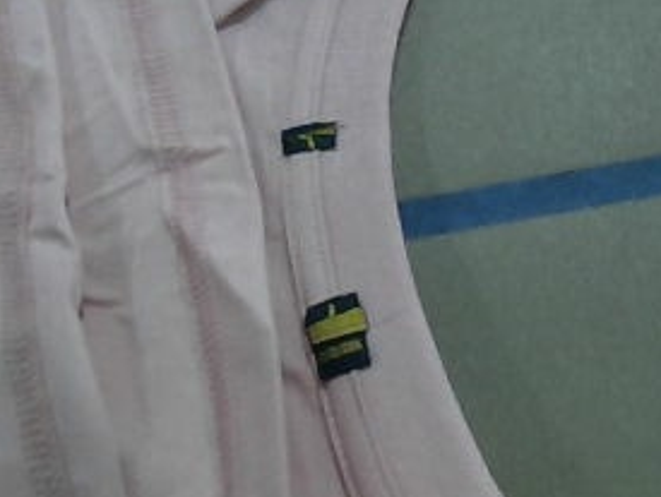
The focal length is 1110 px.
> Where along the depth axis is the point at x=431, y=37, counting from the camera in meters?
0.262 m from the camera.
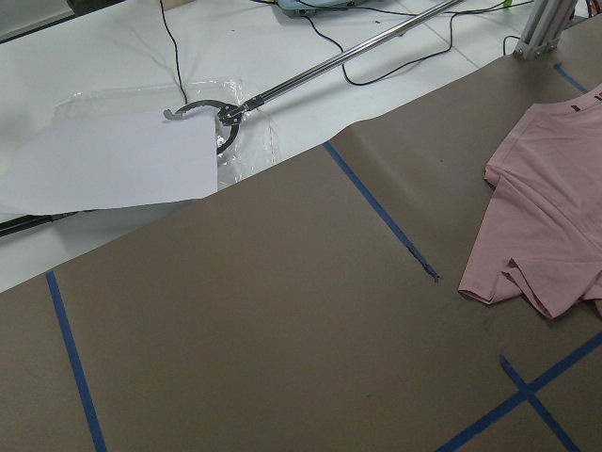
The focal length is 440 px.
> Where along the depth axis is the point at x=555, y=133, counting from the camera in meters?
0.631 m from the camera.
